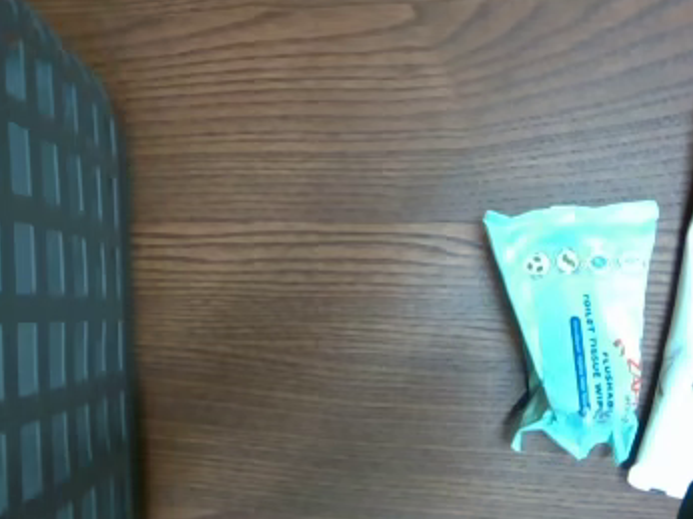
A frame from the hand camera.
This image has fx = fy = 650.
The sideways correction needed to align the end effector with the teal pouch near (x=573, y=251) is 12.5 cm to the right.
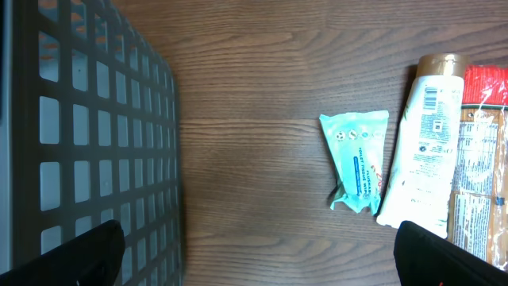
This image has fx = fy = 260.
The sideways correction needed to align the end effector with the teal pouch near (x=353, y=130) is 12.1 cm to the right.
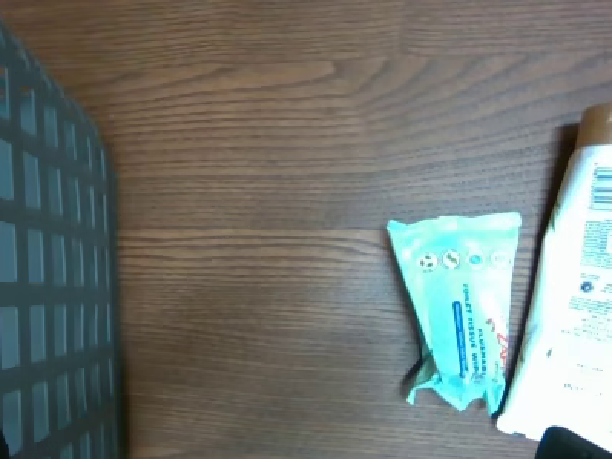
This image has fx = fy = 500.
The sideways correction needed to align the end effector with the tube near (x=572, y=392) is 19.2 cm to the right.
